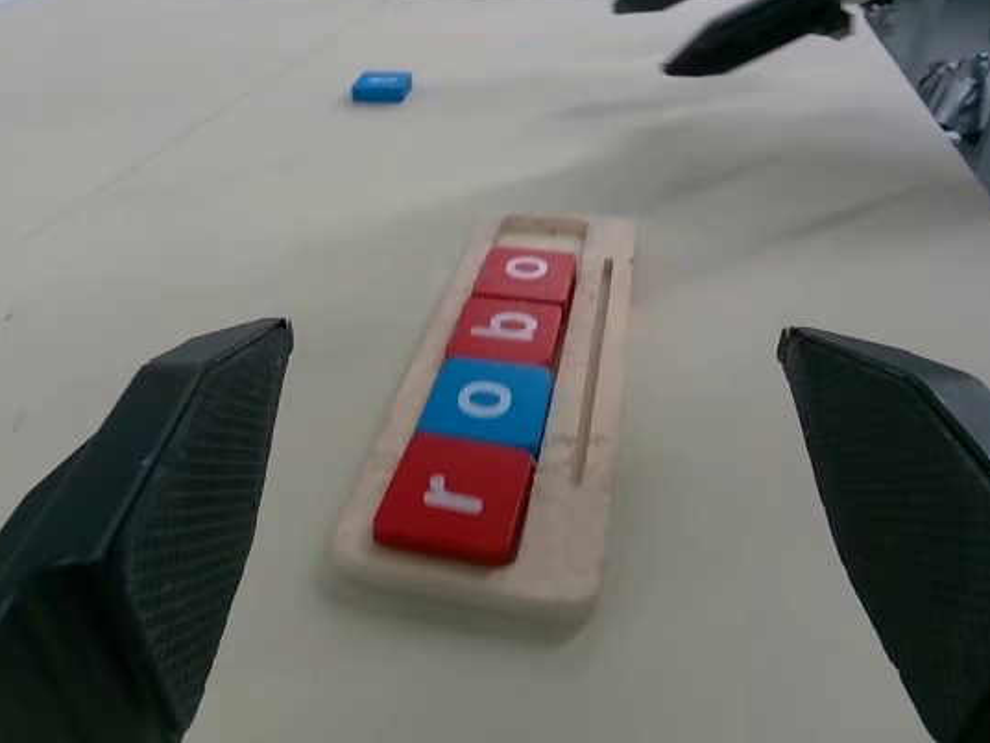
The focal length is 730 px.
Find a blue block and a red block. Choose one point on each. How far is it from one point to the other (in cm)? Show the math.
Blue block: pixel (492, 401), depth ≈ 18.3 cm
Red block: pixel (455, 501), depth ≈ 15.6 cm
Offset across the image ≈ 2.0 cm
Depth offset = 18.3 − 15.6 = 2.7 cm
Straight-line distance = √(offset across the image² + depth offset²) = √(2.0² + 2.7²) = 3.4 cm
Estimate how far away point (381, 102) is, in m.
0.425
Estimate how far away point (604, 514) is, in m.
0.160
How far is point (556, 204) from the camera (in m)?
0.305
